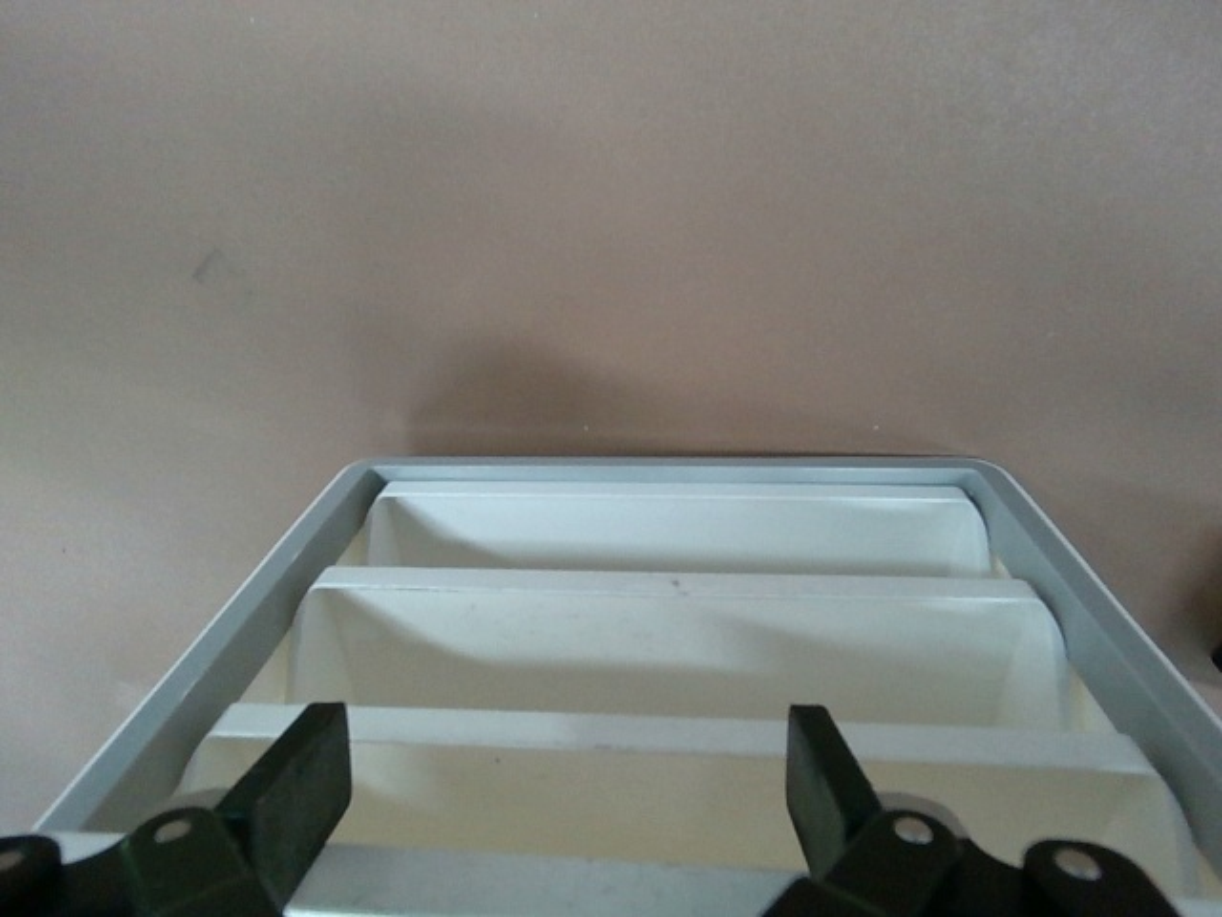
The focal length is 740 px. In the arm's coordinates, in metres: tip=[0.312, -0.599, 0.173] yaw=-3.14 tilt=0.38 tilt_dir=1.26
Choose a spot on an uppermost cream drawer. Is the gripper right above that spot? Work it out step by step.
Uppermost cream drawer: at (573, 883)
Where the gripper would land: (570, 746)
Gap right in the picture ≈ 0.006 m
Gap up in the picture ≈ -0.002 m
Picture right, in the arm's axes = (cos(yaw), sin(yaw)) = (cos(-3.14), sin(-3.14)) = (-1.000, -0.002)
Picture up, in the arm's axes = (-sin(yaw), cos(yaw)) = (0.002, -1.000)
Move = gap right × picture right + gap up × picture up = 0.006 × (-1.000, -0.002) + (-0.002) × (0.002, -1.000) = (-0.006, 0.002) m
Target = tip + move = (0.312, -0.599) + (-0.006, 0.002) = (0.306, -0.597) m
Distance to move = √((-0.006)² + 0.002²) = 0.006 m
Lined up (within 0.02 m)? 0.006 < 0.02, so yes
